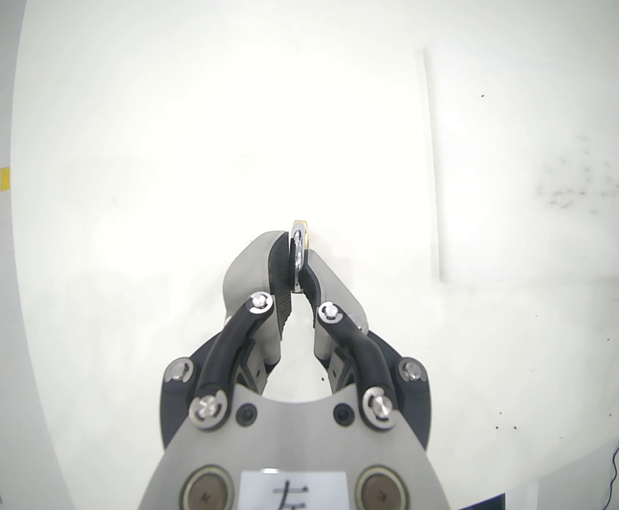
- depth from camera for the white sticker located at (293, 492)
(Unit: centimetres)
- approx. 4.6 cm
- Tell me how far into the scene point (188, 49) sits, measured from the camera. (Unit: centimetres)
- approx. 17.5 cm
- From where this photo was taken, how far away is point (406, 141)? (Unit: centimetres)
- approx. 18.0 cm
- So is point (198, 120) further from the camera than 10 cm, would you say?
- yes
- What depth would a depth sensor at the camera report for point (172, 134)? (Unit: centimetres)
- approx. 17.4 cm
- Find the depth of point (487, 367). (Unit: centimetres)
- approx. 18.5 cm
- Guess how far point (124, 37) is from the lens. (Unit: centimetres)
- approx. 17.4 cm
- How far off is point (284, 140) from whoever took this picture? (Unit: centimetres)
- approx. 17.7 cm
